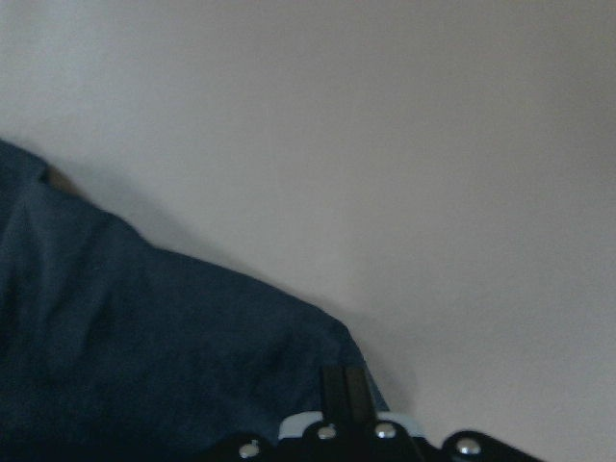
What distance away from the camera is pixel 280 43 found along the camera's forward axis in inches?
8.65

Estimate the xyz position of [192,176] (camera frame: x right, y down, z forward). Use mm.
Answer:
(-53, -24, 202)

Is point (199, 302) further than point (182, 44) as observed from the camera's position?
No

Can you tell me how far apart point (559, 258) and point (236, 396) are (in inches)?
5.33

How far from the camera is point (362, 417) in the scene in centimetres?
11.6

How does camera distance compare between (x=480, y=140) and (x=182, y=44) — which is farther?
(x=182, y=44)

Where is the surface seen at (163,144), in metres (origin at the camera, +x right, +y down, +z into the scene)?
(-0.069, -0.040, 0.210)

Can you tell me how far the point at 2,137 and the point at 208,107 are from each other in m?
0.108

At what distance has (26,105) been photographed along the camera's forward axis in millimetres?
229

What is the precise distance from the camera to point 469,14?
0.209 meters

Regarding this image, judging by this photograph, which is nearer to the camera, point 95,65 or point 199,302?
point 199,302

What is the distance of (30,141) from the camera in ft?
0.728

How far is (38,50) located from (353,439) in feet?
0.844

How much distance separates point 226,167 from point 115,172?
54 mm

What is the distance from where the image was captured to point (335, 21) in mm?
219

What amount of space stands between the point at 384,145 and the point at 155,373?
0.136 m

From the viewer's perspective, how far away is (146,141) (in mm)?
212

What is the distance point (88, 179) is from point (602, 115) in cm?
22.9

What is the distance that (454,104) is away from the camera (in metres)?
0.197

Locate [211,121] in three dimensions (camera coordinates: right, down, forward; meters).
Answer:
(-0.046, -0.051, 0.211)

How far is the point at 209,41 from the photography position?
0.227 meters
